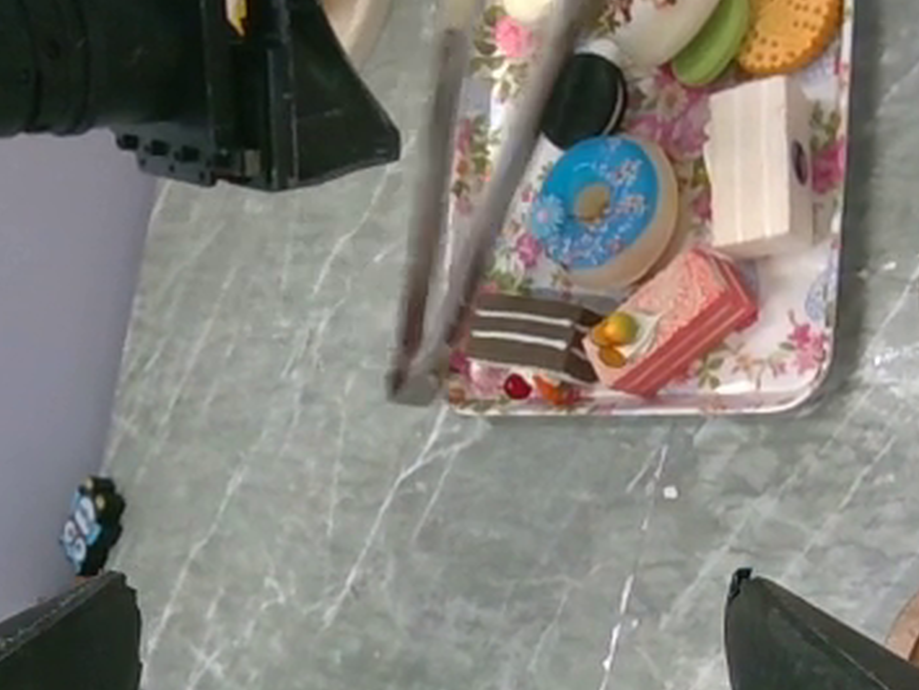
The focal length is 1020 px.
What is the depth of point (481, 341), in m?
0.50
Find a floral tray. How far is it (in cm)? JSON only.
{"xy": [769, 367], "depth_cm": 42.2}
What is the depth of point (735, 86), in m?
0.44
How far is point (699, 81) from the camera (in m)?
0.44
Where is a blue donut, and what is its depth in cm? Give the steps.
Location: (613, 172)
Endpoints: (558, 264), (640, 141)
Size in the image = sqrt((640 - 558)^2 + (264 - 141)^2) = 148 px
Physical size: about 6.3 cm
Distance = focal length * physical size / size in the image = 1020 * 6.3 / 148 = 43.4 cm
